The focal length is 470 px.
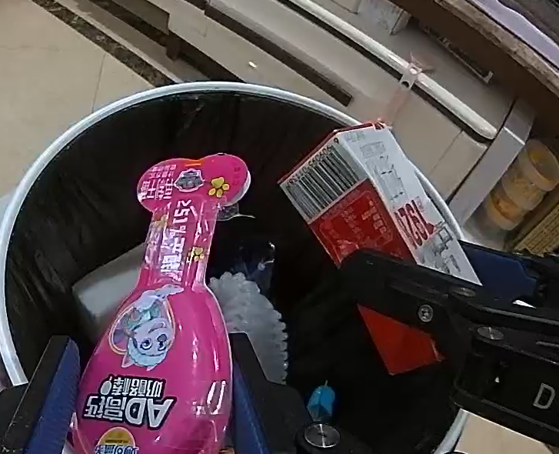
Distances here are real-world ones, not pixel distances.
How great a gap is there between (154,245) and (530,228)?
86.6cm

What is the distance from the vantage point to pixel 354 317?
0.866 feet

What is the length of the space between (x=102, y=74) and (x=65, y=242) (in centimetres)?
87.7

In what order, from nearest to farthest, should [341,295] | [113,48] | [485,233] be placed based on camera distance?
1. [341,295]
2. [485,233]
3. [113,48]

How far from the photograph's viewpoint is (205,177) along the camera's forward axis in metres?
0.145

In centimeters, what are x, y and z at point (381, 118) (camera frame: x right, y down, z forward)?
(18.3, -18.2, 79.8)

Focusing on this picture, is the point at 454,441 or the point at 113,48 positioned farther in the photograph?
the point at 113,48

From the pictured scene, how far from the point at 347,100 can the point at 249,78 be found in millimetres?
222

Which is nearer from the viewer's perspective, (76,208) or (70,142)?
(70,142)

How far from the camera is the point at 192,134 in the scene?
0.781 ft

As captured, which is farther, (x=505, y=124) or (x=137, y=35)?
(x=137, y=35)

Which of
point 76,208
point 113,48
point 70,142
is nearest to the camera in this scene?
point 70,142

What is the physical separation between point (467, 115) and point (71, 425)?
75.0 centimetres

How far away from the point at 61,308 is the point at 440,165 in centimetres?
71.0

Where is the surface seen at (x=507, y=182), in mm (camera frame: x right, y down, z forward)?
(412, -74, 773)

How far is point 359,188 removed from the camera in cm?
16.8

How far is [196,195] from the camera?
0.140 metres

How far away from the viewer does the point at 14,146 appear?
2.558 ft

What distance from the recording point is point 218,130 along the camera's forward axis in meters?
0.242

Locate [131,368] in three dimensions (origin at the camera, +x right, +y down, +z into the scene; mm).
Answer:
(-32, 32, 100)

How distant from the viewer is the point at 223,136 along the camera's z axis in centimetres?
24.5

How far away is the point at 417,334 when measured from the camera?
0.547 feet

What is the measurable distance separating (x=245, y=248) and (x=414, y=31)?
2.336ft
